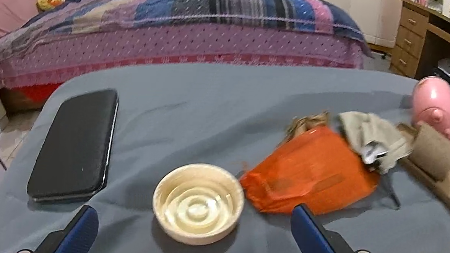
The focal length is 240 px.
What's the cream round lid's width?
[a] 2.4 in [b] 1.6 in [c] 3.5 in [d] 5.3 in
Answer:
[a] 2.4 in
Which would the camera see as farther away: the black phone or the orange plastic bag?
[a] the orange plastic bag [b] the black phone
Answer:
[b] the black phone
Depth of the cream round lid from the viewer?
[a] 41.8 in [b] 6.3 in [c] 22.2 in [d] 11.9 in
Answer:
[b] 6.3 in
